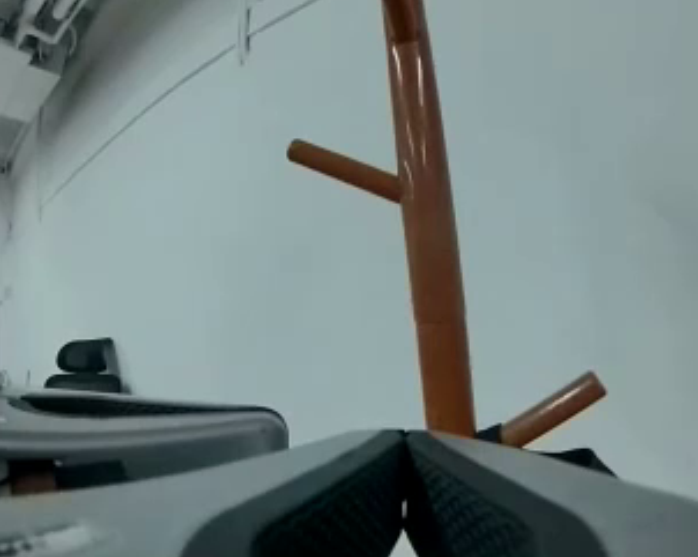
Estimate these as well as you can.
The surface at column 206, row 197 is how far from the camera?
106.0 cm.
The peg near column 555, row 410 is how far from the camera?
15.6 cm.
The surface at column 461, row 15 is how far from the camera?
63.7 cm.
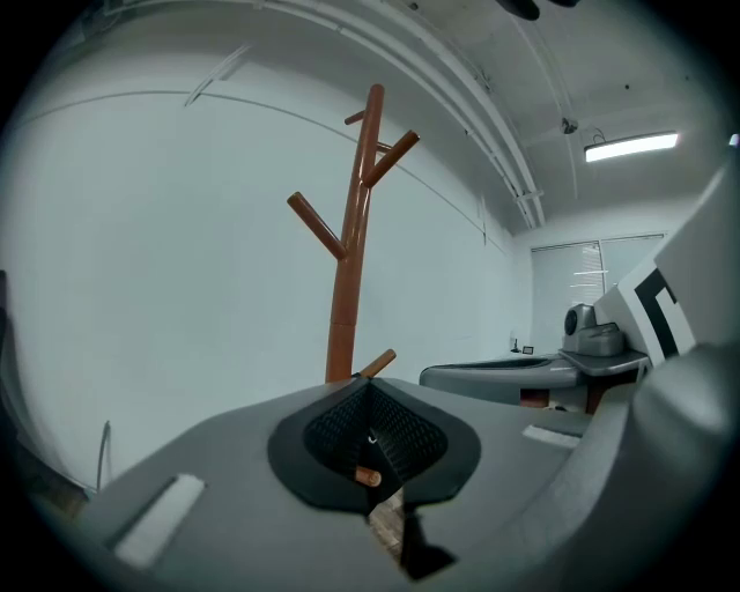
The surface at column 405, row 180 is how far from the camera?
95.9 cm.
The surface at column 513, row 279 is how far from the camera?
225.3 cm.
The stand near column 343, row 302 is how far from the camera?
20.2 cm.
